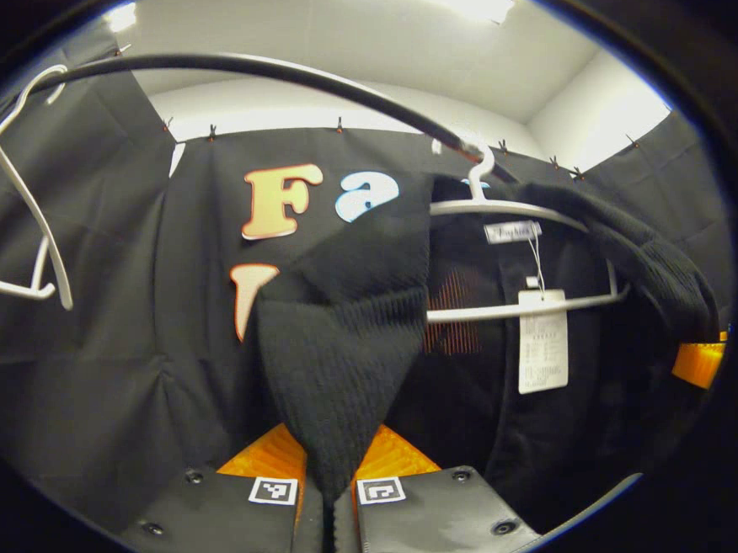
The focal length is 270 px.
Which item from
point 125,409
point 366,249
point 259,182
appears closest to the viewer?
point 366,249

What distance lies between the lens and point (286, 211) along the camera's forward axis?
2.724 feet

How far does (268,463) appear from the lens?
68 mm

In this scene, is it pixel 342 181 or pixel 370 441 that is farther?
pixel 342 181

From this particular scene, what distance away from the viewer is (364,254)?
0.16 metres

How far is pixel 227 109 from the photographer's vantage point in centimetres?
92.4

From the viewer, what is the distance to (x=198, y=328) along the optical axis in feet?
2.25

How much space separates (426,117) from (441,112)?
158.7 centimetres

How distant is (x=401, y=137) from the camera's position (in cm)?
97.9

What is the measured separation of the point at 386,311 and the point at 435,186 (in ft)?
0.45

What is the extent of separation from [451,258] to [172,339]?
0.81m

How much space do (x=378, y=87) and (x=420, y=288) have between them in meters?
1.75

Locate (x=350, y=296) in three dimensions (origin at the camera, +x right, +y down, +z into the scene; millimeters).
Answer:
(-10, 13, 151)

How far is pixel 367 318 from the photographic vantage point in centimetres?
14.0

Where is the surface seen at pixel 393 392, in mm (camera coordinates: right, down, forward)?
(13, 61, 115)

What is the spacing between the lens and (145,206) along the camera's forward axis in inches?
25.18

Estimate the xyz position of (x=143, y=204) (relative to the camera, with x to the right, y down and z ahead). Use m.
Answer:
(-0.730, -0.282, 0.630)

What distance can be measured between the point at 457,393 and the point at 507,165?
3.840ft

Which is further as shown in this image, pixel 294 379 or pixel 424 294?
pixel 424 294

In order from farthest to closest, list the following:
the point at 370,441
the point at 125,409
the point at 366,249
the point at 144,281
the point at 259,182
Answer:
the point at 259,182, the point at 144,281, the point at 125,409, the point at 366,249, the point at 370,441

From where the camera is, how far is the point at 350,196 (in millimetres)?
869

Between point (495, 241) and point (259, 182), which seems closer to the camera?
point (495, 241)

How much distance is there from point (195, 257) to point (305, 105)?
36.58 inches
